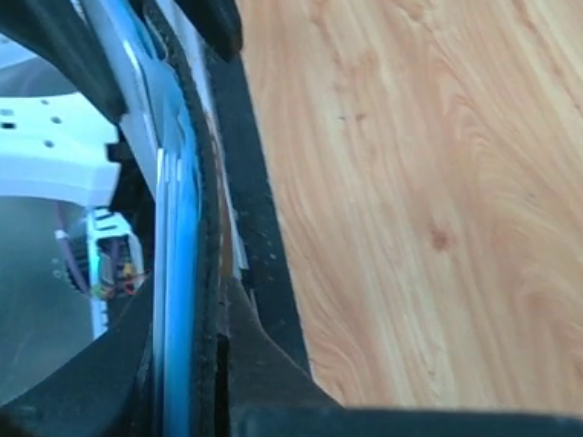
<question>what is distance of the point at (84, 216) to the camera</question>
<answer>0.565 m</answer>
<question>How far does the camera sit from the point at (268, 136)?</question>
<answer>0.576 m</answer>
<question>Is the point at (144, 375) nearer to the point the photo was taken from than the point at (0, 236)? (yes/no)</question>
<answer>yes</answer>
